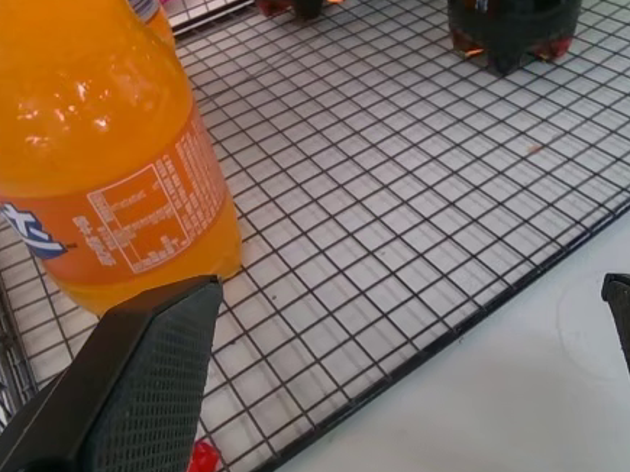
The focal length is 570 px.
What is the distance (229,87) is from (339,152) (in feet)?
0.284

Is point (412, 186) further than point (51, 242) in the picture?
Yes

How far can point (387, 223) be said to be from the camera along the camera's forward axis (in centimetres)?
21.6

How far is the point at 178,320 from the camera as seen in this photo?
0.088m

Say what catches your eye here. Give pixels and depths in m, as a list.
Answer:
- orange bottle (57, 106): 0.144 m

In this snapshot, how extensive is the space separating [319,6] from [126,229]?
0.207 metres

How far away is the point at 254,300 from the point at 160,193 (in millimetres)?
55

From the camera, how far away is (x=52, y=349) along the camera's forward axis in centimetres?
20.3

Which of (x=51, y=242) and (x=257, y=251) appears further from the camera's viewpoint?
(x=257, y=251)

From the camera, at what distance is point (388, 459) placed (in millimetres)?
154

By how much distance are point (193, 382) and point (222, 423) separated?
0.084 m

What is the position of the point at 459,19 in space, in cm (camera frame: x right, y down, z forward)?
(6.7, -10.1, 26.1)

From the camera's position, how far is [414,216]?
8.47 inches

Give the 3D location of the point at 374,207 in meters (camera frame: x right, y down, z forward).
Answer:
(0.023, -0.011, 0.222)

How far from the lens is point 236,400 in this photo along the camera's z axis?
17.6 cm

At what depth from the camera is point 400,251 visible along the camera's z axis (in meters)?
0.205

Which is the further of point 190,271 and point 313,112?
point 313,112

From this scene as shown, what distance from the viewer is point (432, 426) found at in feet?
0.517
